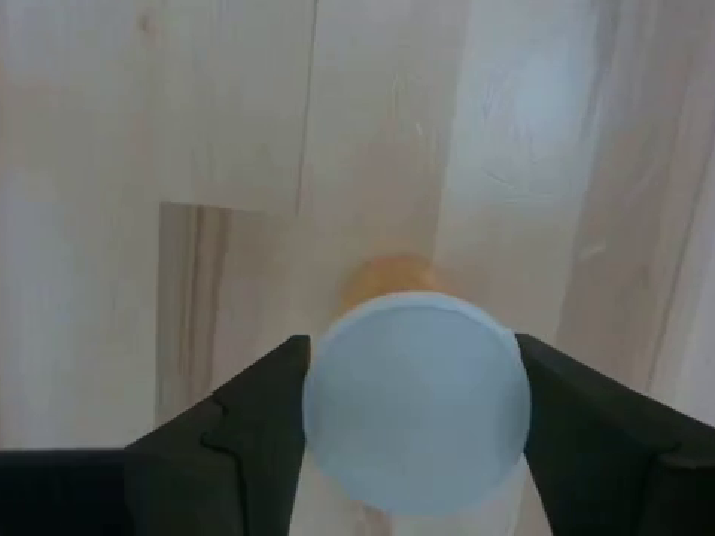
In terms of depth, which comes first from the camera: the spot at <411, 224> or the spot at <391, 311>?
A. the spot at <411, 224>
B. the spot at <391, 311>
B

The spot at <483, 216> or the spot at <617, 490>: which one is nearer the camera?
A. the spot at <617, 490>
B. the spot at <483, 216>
A

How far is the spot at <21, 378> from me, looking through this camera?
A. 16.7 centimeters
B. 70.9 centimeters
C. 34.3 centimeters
A

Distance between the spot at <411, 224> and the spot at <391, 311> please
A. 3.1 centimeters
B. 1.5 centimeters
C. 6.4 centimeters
C

